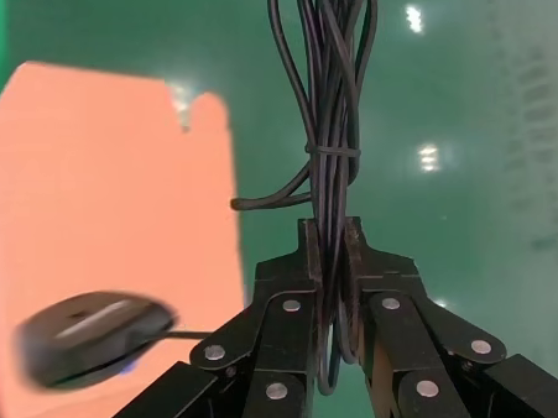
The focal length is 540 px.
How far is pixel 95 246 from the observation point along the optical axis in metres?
0.44

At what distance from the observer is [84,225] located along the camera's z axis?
0.44 m

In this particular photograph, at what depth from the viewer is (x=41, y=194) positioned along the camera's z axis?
416 mm

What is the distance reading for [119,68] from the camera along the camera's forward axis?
0.53 meters

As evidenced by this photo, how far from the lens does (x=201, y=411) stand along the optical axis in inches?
3.54

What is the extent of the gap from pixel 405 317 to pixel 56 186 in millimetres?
375

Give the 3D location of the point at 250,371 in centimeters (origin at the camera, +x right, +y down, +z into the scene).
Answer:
(-0.5, 3.1, 10.3)

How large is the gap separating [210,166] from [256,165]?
0.412 feet

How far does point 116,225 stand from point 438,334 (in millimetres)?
389

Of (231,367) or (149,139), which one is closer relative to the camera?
(231,367)

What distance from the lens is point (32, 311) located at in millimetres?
404

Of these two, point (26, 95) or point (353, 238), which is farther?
point (26, 95)

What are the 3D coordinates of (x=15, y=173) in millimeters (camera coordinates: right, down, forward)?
(-194, -26, 405)

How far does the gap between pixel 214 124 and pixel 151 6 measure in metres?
0.14

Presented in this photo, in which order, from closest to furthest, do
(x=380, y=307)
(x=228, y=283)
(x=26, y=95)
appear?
(x=380, y=307) < (x=26, y=95) < (x=228, y=283)

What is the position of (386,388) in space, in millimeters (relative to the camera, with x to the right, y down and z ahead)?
(19, 33, 96)

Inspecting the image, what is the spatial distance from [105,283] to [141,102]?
0.16 m

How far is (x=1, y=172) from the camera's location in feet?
1.30

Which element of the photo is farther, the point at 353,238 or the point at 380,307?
the point at 353,238

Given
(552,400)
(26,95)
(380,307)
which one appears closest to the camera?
(552,400)

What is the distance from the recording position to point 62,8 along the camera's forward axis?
496mm

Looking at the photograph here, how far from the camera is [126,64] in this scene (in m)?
0.54

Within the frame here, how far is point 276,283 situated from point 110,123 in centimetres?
37.2
